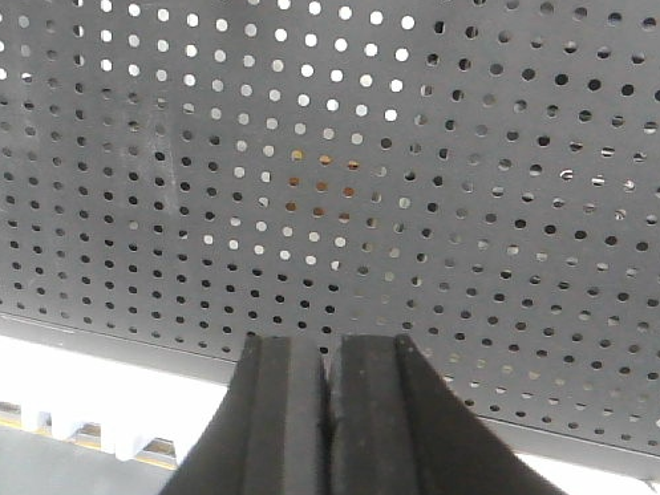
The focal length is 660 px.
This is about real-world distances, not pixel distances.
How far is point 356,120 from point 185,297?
0.17 metres

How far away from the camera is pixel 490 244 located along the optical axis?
0.37 meters

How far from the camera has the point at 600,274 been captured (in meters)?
0.37

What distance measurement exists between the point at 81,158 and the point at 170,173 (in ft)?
0.18

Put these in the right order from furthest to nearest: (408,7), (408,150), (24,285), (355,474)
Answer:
(24,285)
(408,150)
(408,7)
(355,474)

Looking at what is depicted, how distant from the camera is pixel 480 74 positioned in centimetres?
33.1

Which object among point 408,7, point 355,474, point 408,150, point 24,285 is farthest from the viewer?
point 24,285

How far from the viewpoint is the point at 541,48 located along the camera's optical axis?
32.1cm

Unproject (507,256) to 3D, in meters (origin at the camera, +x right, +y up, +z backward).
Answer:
(0.100, -0.005, -0.374)

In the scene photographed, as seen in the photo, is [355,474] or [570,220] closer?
[355,474]

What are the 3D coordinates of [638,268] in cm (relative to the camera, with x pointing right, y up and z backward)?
(16.8, -1.1, -36.5)

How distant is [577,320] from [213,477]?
34.5cm

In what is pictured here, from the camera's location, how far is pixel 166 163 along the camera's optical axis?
1.259 ft

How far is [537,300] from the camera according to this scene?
1.259ft

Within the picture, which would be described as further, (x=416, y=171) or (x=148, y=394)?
(x=148, y=394)

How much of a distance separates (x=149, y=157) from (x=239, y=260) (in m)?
0.08

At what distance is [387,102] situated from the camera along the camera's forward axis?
345mm

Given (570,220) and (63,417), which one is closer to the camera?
(570,220)

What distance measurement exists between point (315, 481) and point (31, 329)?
434 mm

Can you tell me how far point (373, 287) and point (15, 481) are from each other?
124.0 centimetres

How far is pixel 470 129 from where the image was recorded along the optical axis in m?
0.34

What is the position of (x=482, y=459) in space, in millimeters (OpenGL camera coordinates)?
(18, -25, -78)

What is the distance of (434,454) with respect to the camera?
0.08 meters
